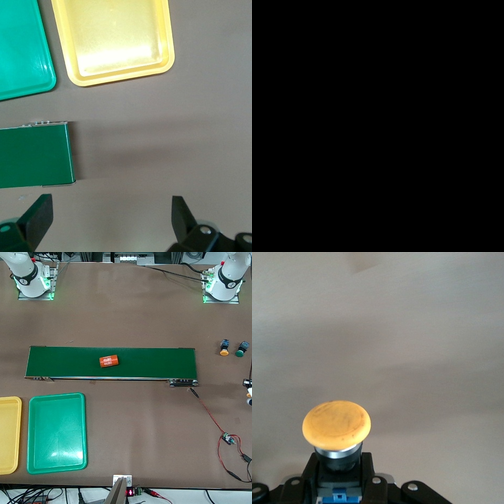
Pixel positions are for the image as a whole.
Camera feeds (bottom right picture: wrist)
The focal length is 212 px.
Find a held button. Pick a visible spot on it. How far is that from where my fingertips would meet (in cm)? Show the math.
Where the fingertips would meet: pixel (341, 464), depth: about 16.4 cm
Held button: pixel (336, 425), depth: about 11.4 cm
Ahead = object depth - fingertip depth = 11.4 - 16.4 = -5.0 cm
Right of the fingertips: about 0.0 cm
Down from the fingertips: about -4.0 cm
Straight-line distance = sqrt(ahead^2 + right^2 + down^2) = sqrt((-5.0)^2 + 0.0^2 + (-4.0)^2) = 6.4 cm
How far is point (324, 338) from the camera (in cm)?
19.4
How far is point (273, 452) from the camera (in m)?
0.247
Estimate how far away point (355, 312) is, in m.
0.184
